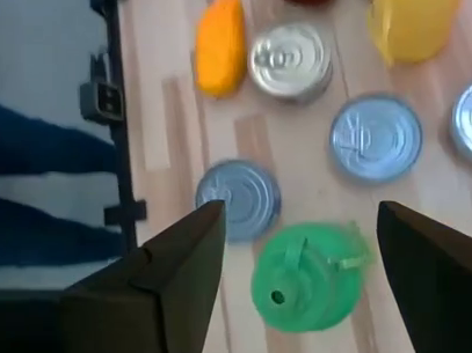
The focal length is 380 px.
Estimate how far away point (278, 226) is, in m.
0.41
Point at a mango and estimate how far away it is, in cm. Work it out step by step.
Pixel: (220, 48)
Endpoints: (195, 47), (245, 47)
Apparent size = 245 - 195 = 50 px
Physical size ≈ 5.7 cm
Depth = focal length × physical size / apparent size = 380 × 5.7 / 50 = 43.3 cm
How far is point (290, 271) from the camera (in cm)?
20.3
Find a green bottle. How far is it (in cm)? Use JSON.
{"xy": [303, 273], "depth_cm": 20.4}
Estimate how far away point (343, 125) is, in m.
0.37
